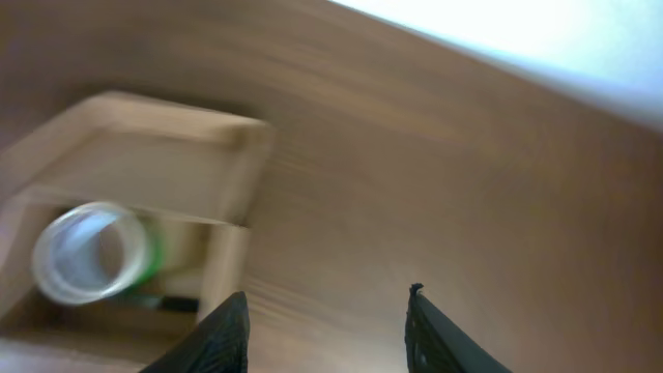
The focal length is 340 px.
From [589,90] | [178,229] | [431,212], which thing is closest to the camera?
[178,229]

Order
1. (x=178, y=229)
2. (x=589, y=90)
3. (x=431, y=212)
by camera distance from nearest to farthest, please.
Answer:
(x=178, y=229) → (x=431, y=212) → (x=589, y=90)

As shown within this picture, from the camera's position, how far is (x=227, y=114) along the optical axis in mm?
408

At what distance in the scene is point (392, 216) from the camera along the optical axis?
42.7cm

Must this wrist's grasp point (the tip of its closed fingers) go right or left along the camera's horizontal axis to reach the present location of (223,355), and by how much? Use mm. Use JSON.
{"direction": "left", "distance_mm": 23}

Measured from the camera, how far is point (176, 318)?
387 millimetres

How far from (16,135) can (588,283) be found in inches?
29.35

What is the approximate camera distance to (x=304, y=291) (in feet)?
1.324

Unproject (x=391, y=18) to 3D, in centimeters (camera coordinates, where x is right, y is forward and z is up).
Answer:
(8.7, 46.7, 23.3)

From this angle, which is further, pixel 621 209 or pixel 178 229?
pixel 621 209

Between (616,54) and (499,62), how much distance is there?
0.422 feet

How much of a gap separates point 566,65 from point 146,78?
556mm

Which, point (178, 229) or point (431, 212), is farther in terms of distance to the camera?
point (431, 212)

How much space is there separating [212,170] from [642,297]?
0.561 m

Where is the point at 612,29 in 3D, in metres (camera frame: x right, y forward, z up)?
(0.318, 0.373, 0.174)

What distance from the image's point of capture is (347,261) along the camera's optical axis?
41.3 centimetres

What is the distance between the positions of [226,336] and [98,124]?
43.1 centimetres

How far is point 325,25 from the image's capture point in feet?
1.525

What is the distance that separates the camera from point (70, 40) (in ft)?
1.426

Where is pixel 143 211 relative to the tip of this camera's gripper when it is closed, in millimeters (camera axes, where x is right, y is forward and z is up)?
(-181, 233, 9)

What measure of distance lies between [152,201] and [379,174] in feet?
0.860

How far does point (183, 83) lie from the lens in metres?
0.436

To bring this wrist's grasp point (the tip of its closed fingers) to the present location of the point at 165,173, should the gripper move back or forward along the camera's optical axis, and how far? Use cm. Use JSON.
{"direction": "forward", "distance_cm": 24.8}

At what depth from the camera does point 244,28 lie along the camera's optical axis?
0.455 m

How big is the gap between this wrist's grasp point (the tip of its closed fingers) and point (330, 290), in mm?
325

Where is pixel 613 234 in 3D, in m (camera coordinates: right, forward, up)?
(0.382, 0.445, -0.066)
